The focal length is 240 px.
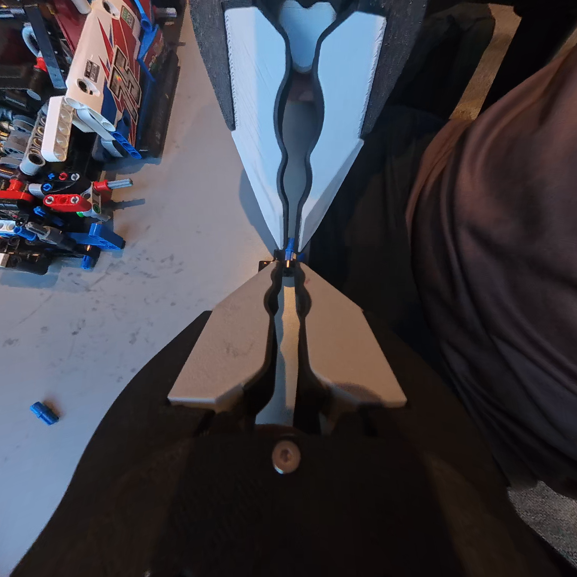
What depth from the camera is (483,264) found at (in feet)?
0.563

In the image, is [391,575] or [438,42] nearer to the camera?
[391,575]

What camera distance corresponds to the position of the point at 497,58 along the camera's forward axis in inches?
41.88

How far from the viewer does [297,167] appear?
0.181 meters

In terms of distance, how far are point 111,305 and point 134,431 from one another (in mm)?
132

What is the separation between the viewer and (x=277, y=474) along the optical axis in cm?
4.8

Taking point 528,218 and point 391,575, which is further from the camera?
point 528,218

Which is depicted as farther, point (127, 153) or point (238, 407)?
point (127, 153)

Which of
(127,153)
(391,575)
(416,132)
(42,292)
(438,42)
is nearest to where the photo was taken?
(391,575)

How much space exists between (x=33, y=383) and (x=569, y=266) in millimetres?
318

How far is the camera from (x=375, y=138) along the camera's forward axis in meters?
0.284

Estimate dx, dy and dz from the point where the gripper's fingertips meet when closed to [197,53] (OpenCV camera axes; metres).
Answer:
(-0.078, -0.187, 0.056)

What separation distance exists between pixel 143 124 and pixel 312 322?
0.200 metres

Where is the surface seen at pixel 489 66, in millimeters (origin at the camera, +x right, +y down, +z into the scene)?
(877, -967, 1055)

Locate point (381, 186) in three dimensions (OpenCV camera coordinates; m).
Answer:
(0.103, -0.112, 0.266)

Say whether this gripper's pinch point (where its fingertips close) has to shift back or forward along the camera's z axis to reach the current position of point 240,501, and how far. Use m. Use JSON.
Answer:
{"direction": "back", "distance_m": 0.108}

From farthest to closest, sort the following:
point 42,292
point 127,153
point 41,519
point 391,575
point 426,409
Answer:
point 127,153 > point 42,292 > point 41,519 > point 426,409 > point 391,575

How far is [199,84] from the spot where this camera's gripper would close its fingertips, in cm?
17.7

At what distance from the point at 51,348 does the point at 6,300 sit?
4.9cm

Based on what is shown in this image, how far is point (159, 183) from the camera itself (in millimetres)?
180

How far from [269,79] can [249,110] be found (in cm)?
1.4

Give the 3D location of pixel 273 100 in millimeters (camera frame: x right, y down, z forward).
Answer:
(-6, -83, 107)

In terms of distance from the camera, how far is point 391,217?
10.02 inches

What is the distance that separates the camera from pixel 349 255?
254mm

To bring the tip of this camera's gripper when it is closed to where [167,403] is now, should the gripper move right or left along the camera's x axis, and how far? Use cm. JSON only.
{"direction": "left", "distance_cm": 3.2}

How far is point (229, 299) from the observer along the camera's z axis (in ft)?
0.333

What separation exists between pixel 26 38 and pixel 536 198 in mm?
314
